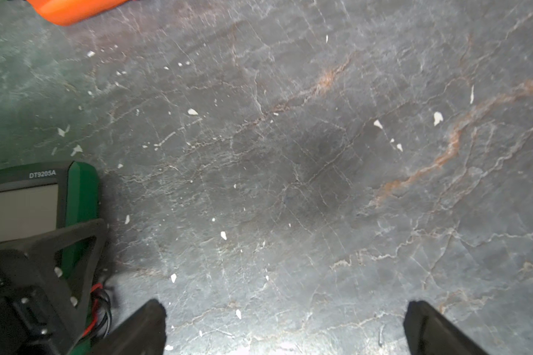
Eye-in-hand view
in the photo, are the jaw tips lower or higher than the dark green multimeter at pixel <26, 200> lower
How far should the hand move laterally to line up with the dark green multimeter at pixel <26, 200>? 19.3 cm to the left
